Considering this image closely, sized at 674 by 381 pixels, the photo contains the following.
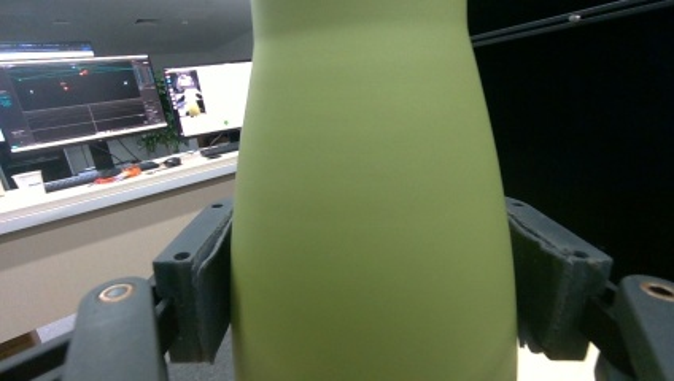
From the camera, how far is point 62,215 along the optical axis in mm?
1156

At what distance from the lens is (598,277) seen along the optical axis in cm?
6.9

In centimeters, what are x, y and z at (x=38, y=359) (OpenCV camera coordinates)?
(-5.1, 2.9, 5.9)

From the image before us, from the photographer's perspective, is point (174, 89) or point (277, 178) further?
point (174, 89)

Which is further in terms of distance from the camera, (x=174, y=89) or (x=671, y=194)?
(x=174, y=89)

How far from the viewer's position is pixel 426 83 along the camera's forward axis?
6.1cm

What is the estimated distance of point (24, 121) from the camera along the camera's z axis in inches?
54.06

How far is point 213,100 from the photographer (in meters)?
1.793

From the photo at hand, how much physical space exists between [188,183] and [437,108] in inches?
58.02

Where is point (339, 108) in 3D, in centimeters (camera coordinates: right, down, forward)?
(0.0, -1.4, 6.0)

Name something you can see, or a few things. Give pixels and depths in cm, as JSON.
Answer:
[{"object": "bottle", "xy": [369, 199], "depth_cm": 6.0}]

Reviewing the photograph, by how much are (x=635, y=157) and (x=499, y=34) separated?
52.7 cm

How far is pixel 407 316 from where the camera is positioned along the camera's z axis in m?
0.061

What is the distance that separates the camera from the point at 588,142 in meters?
0.936

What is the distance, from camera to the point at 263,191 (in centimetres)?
6.7

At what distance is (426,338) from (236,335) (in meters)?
0.042

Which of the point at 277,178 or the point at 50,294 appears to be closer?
the point at 277,178

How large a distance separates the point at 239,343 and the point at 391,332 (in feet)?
0.116
